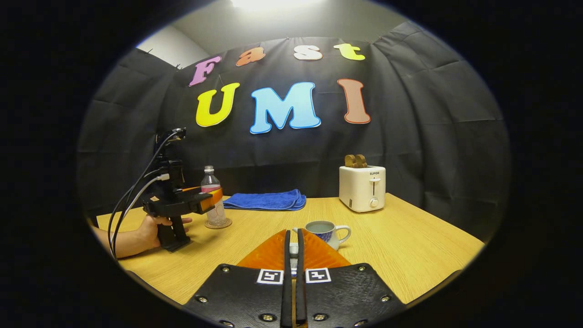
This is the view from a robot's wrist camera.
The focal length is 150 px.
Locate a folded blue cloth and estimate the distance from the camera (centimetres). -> (x=266, y=200), 58.7 cm
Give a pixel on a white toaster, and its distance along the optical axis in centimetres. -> (x=362, y=187), 41.6 cm
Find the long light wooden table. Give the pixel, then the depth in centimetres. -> (x=401, y=236), 23.2 cm
